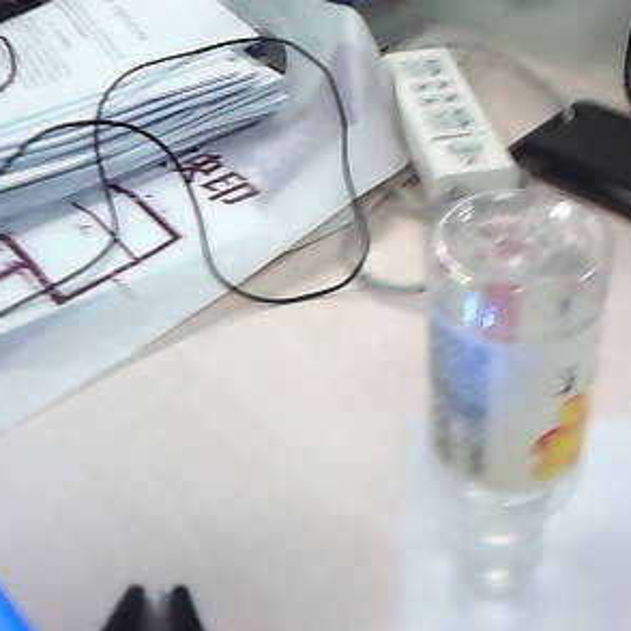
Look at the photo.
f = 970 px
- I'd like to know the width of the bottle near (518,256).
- 6 centimetres
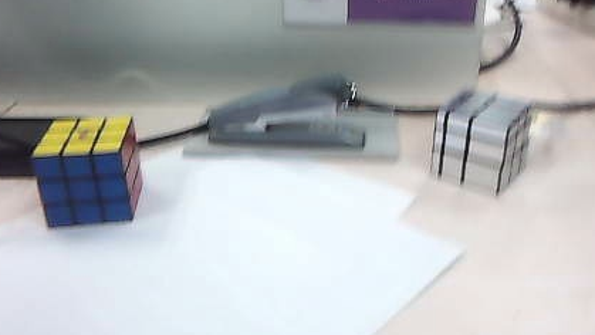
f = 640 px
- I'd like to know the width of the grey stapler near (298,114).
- 5 centimetres
